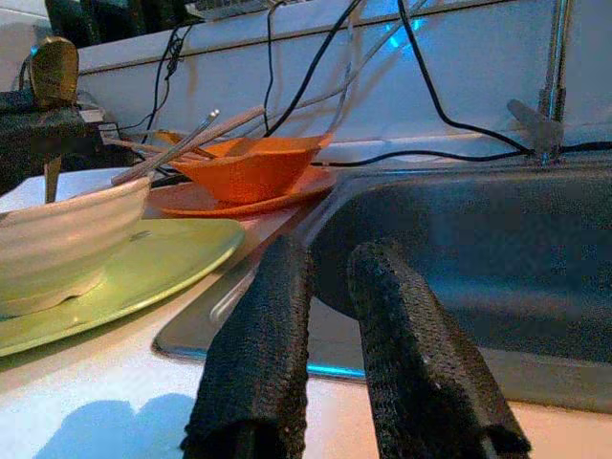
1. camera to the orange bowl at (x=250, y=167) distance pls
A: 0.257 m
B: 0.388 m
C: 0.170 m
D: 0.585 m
B: 0.388 m
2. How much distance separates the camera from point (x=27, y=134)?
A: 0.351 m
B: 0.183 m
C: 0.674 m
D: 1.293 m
B: 0.183 m
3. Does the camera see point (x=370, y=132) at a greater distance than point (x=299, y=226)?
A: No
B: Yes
B: Yes
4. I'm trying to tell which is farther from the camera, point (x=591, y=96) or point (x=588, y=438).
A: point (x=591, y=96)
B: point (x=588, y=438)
A: point (x=591, y=96)
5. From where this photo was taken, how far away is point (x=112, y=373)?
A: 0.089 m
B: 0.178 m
B: 0.178 m
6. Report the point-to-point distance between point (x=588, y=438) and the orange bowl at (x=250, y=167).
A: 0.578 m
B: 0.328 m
B: 0.328 m
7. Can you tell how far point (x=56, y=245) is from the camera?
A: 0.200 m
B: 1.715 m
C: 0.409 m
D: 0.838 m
A: 0.200 m
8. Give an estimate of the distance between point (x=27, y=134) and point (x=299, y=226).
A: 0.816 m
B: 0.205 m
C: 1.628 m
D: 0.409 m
B: 0.205 m
